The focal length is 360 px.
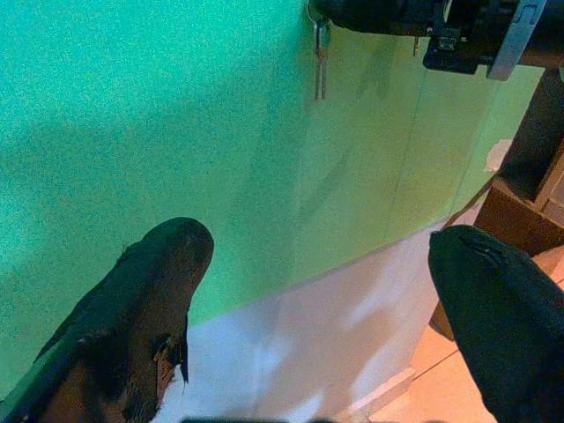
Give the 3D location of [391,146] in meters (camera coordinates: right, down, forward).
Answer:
(0.092, -0.057, 0.313)

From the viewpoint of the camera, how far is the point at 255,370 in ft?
1.325

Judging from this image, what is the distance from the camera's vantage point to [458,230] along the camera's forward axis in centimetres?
9.1

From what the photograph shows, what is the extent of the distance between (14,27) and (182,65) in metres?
0.070

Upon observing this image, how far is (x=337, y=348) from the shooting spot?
0.495 metres

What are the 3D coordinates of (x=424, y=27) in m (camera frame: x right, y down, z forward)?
(0.069, -0.091, 0.177)

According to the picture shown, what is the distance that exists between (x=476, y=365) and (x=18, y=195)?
0.675 feet

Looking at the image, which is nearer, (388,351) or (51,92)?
(51,92)

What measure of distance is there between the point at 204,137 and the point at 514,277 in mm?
182

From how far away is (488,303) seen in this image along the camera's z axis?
0.243 feet

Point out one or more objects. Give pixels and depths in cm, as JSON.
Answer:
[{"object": "keys", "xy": [319, 62], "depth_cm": 22.8}]

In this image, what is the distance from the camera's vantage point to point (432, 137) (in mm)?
339

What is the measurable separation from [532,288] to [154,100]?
18.2 cm

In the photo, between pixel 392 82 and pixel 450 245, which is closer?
pixel 450 245

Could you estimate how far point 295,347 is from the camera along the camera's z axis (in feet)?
1.399

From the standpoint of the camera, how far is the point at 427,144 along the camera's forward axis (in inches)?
13.43

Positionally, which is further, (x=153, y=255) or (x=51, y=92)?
(x=51, y=92)

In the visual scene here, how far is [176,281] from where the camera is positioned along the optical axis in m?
0.078
